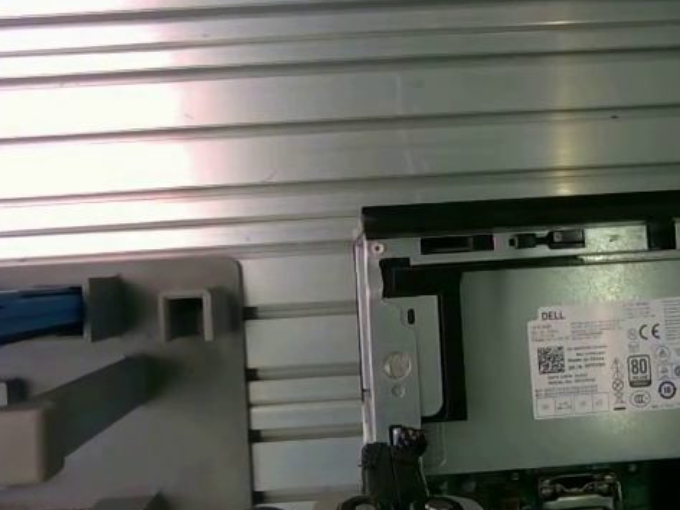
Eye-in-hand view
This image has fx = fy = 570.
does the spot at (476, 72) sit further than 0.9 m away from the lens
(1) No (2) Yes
1
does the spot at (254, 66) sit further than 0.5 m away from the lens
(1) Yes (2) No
2
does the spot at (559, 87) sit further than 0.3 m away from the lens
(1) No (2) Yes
2
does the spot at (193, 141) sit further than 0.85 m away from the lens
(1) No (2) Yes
1
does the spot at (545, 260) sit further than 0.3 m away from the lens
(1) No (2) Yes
1
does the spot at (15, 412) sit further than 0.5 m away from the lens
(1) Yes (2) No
2
